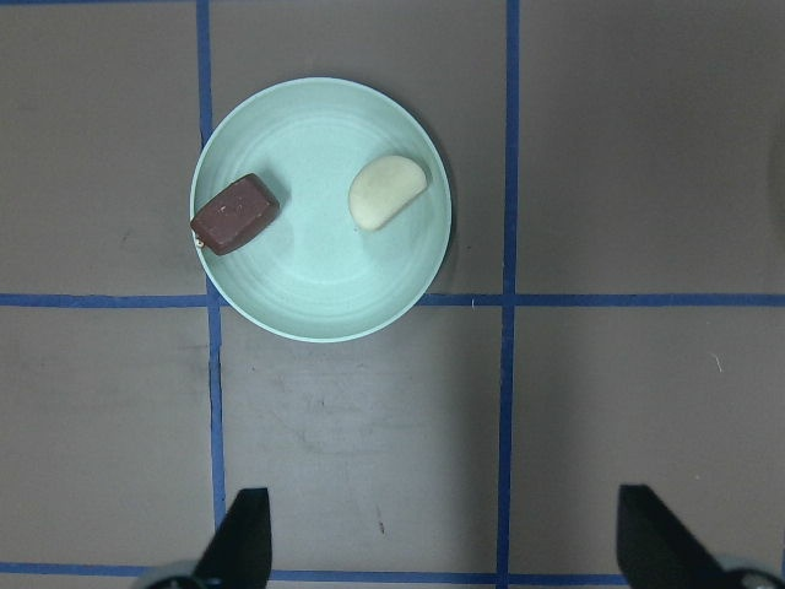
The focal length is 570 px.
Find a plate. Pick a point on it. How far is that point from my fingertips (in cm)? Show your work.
Where the fingertips would meet: at (439, 500), depth ≈ 16.0 cm
Plate: at (314, 279), depth ≈ 45.7 cm
Forward = object depth - fingertip depth = 45.7 - 16.0 = 29.7 cm
Right of the fingertips ≈ -7.9 cm
Down from the fingertips ≈ -7.0 cm
Total distance = √(forward² + right² + down²) = √(29.7² + (-7.9)² + (-7.0)²) = 31.5 cm
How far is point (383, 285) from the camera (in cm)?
45.3
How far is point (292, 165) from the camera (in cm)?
44.8
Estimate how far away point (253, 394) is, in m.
0.474
